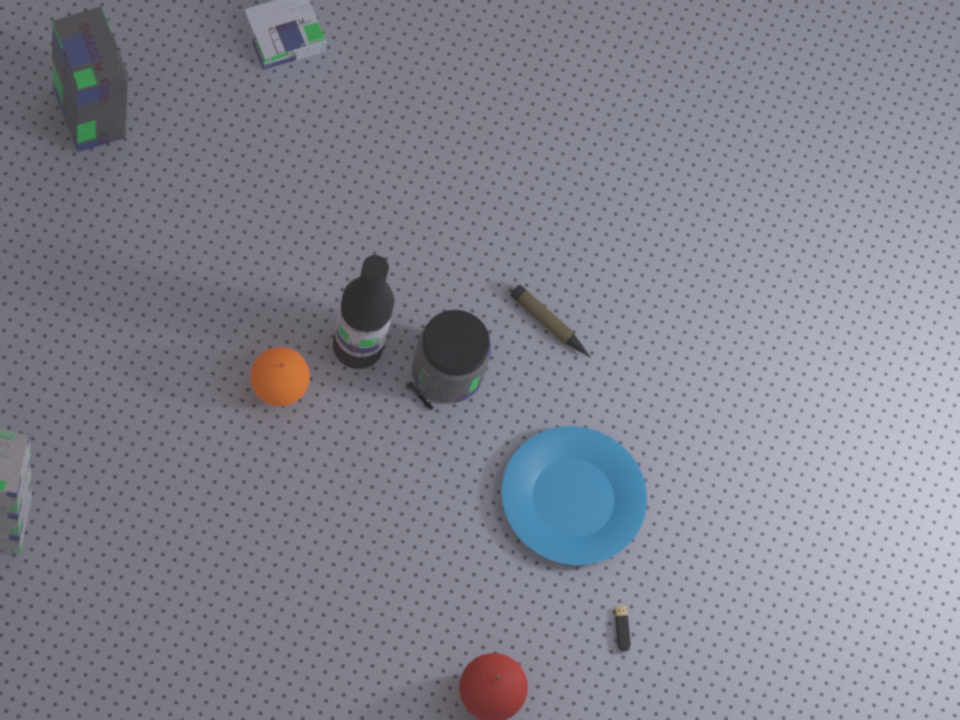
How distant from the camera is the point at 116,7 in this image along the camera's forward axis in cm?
380.1

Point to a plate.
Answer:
[574,495]

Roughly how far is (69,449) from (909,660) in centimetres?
99.9

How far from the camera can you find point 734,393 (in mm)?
3708

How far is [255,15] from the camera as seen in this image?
378.7 centimetres

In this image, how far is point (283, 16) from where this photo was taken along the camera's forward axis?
3791mm

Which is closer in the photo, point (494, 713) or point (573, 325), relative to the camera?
point (494, 713)

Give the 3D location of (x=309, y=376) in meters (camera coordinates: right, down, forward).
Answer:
(-0.197, 0.019, 3.612)

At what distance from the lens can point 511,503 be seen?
360.8 centimetres

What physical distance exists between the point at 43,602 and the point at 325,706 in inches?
13.32

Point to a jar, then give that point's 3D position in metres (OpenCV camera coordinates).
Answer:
[451, 356], at (-0.033, -0.004, 3.575)

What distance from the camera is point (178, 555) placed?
3.55 metres

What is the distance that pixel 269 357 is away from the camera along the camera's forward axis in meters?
3.59

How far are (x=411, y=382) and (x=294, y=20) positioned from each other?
482 mm

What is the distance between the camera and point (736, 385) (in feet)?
12.18

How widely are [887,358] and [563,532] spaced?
463 millimetres

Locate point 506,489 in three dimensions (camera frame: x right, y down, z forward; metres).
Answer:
(0.031, 0.150, 3.612)

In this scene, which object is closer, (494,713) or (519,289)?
(494,713)
